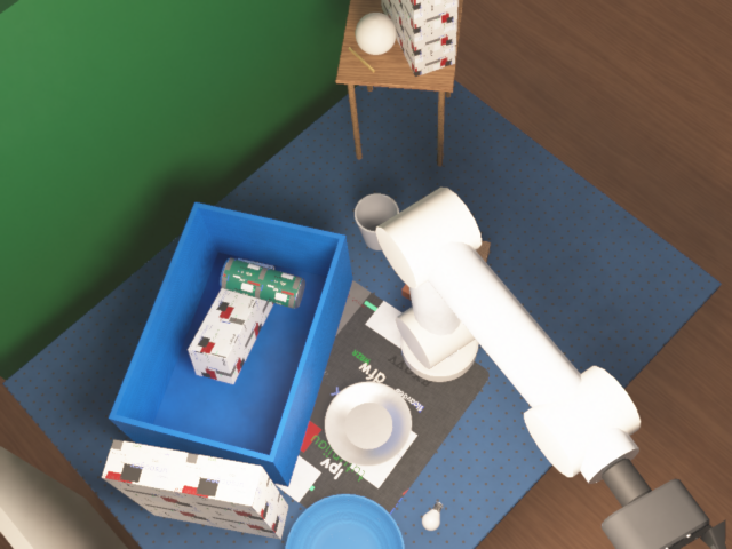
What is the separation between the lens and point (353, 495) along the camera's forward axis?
144.8 cm

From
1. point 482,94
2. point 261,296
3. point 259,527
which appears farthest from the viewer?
point 482,94

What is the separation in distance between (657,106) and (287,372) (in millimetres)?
1506

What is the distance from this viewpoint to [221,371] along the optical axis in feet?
4.895

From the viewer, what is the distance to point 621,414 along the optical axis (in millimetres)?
1156

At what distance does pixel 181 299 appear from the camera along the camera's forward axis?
154.8cm

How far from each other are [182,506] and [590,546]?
3.635 feet

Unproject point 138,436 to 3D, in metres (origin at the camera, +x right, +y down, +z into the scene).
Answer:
(-0.355, 0.253, 1.449)

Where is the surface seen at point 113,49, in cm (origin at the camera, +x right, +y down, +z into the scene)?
(-38.5, -34.3, 141.6)

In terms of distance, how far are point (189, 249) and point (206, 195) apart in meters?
0.370

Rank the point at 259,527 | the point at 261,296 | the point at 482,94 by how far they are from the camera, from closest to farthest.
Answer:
1. the point at 259,527
2. the point at 261,296
3. the point at 482,94

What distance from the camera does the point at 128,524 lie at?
1486mm

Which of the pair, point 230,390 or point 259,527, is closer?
point 259,527

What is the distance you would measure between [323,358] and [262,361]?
0.118 m

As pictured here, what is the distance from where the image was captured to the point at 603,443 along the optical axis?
1142 millimetres

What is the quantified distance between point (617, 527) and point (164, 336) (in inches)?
30.48

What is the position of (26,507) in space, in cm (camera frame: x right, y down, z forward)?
(-55.4, 38.0, 151.5)

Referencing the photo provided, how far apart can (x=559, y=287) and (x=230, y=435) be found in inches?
24.33

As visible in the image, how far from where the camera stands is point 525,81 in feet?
8.627

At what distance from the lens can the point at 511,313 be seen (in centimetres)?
120.6

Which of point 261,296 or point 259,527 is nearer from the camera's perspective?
point 259,527

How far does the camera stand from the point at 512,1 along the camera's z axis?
2.753m
